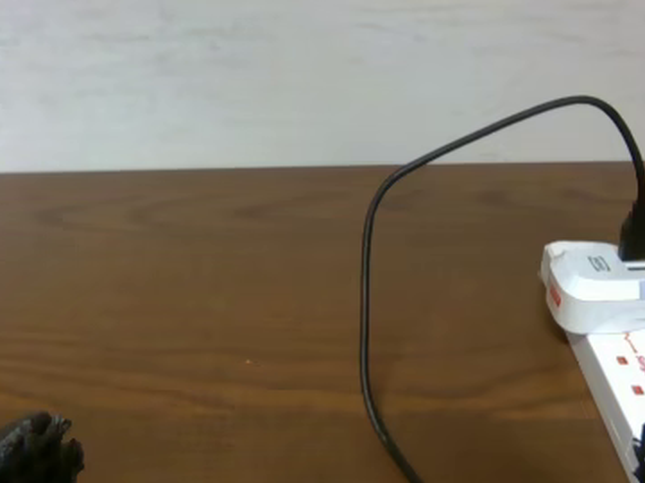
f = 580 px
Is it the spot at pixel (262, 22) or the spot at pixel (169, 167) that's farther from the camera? The spot at pixel (169, 167)
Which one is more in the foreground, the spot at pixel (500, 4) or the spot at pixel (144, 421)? The spot at pixel (144, 421)
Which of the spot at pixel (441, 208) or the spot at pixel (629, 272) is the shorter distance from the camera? The spot at pixel (629, 272)
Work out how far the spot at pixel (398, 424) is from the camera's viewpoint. 12.1in
